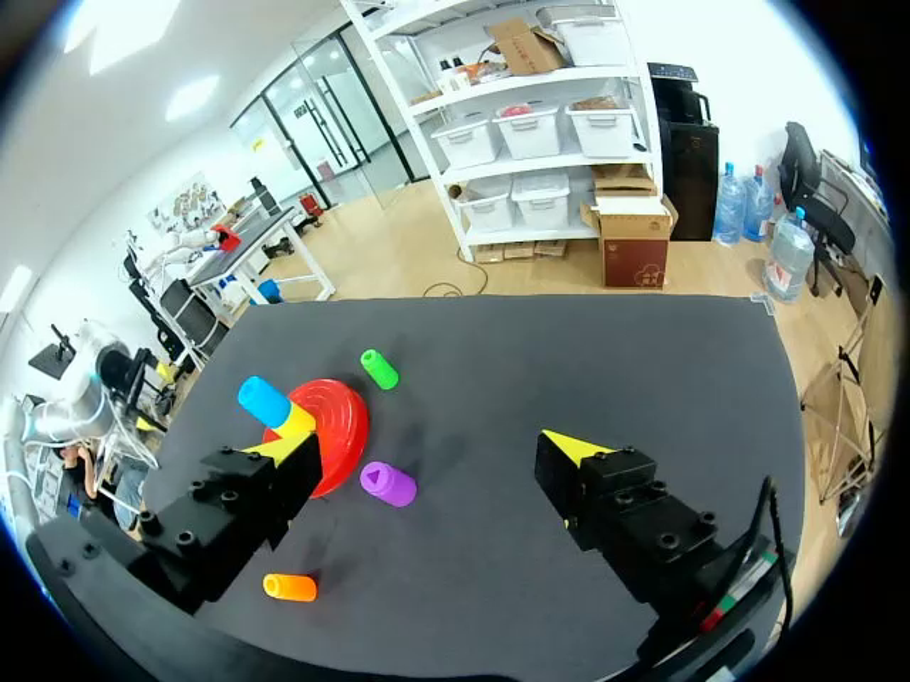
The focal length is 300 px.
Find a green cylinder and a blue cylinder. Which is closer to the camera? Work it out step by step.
Green cylinder: at (380, 367), depth ≈ 35.6 cm
Blue cylinder: at (263, 399), depth ≈ 29.6 cm
Compare the depths: 29.6 < 35.6
Closer to the camera: blue cylinder
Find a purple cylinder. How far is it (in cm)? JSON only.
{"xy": [386, 485], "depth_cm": 23.8}
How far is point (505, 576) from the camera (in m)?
0.190
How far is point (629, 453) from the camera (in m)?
0.072
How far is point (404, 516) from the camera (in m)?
0.260
